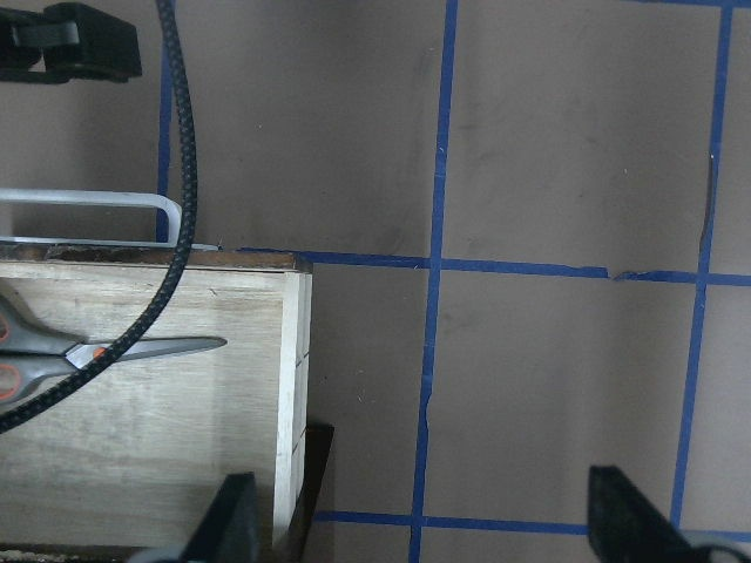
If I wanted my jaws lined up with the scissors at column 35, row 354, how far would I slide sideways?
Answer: Just about 9.5 in to the left.
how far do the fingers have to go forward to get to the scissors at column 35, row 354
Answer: The scissors at column 35, row 354: 7.7 in.
